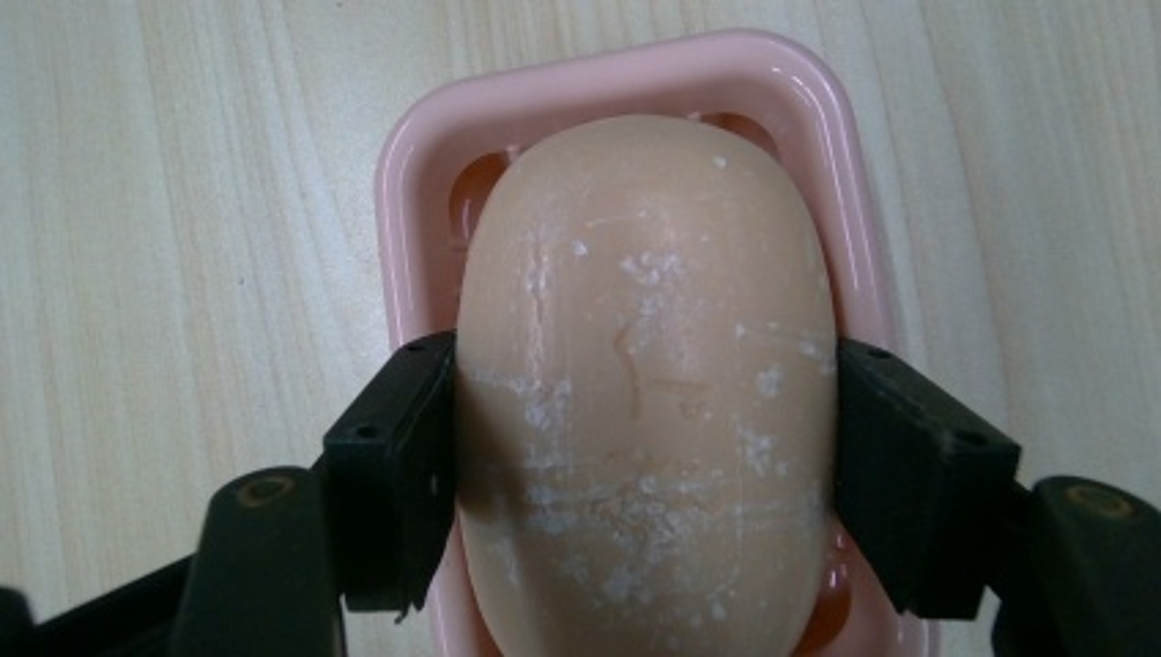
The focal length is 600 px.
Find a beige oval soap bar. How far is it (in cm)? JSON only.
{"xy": [647, 349], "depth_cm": 7.4}
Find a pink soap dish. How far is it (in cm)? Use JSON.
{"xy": [735, 78], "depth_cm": 10.1}
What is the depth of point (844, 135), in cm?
9.8
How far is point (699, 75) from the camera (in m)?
0.102
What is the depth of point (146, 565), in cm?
14.4
